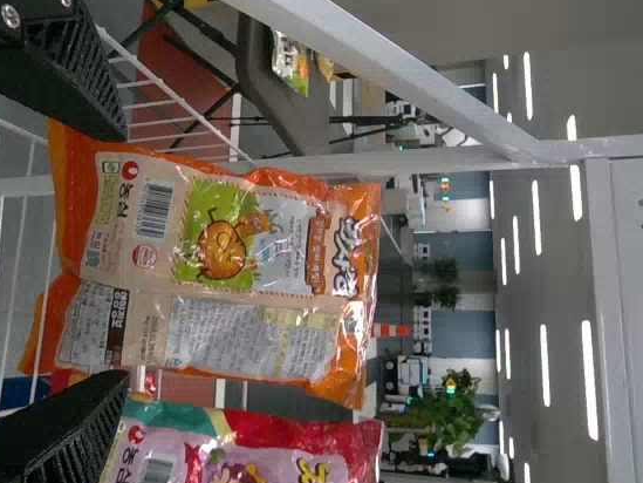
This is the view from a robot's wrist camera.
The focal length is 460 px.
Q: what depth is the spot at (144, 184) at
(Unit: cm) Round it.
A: Roughly 28 centimetres
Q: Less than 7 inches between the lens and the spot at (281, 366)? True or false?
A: False
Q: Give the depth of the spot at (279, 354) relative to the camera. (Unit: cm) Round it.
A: Roughly 31 centimetres
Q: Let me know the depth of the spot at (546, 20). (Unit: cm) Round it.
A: Roughly 204 centimetres
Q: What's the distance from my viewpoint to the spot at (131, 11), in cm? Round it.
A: Roughly 181 centimetres
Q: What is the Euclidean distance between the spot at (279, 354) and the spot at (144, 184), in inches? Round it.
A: Roughly 6 inches
